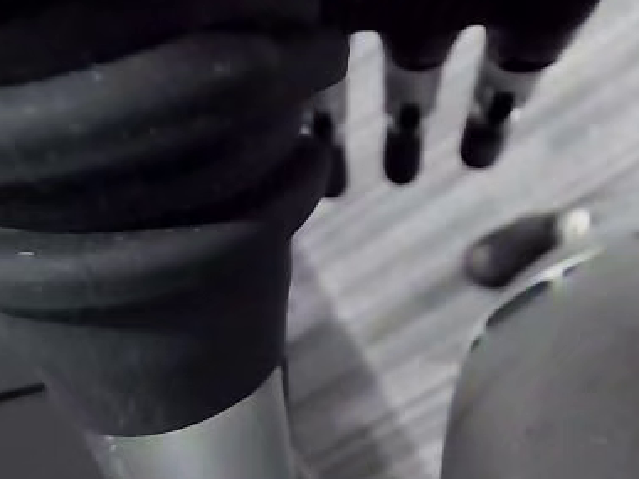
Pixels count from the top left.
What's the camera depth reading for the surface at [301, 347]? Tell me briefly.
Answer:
Somewhere near 25.6 in.
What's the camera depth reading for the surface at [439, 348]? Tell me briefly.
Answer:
Somewhere near 23.0 in.
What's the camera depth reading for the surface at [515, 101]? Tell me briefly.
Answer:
Somewhere near 6.4 in.
